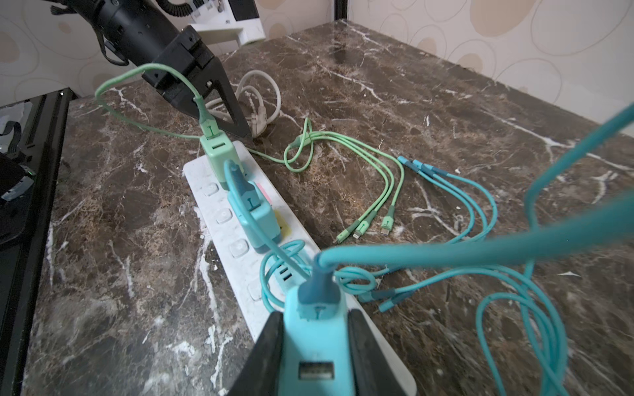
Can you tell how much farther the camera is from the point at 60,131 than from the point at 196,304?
Approximately 183 mm.
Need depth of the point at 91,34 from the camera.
Approximately 456 mm.
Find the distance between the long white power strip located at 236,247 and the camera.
Approximately 203 mm.
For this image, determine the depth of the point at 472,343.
Approximately 177 mm.
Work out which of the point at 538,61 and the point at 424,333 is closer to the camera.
The point at 424,333.
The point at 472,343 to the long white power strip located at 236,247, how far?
Approximately 210 mm.
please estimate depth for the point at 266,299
Approximately 160 mm.
